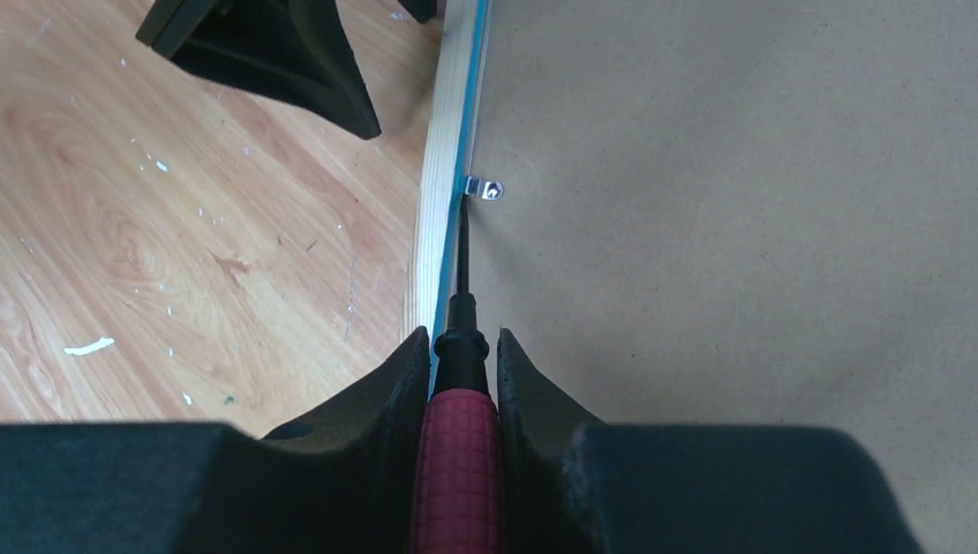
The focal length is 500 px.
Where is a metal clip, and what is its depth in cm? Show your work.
Pixel: (487, 189)
Edges: (465, 185), (503, 193)
Size in the image = √((503 − 465)² + (193 − 185)²) = 39 px
Actual size ≈ 1.7 cm
Distance = focal length × actual size / size in the image = 500 × 1.7 / 39 = 21.8 cm
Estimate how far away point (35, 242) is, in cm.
28.5
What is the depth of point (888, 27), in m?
0.19
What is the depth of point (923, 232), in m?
0.18
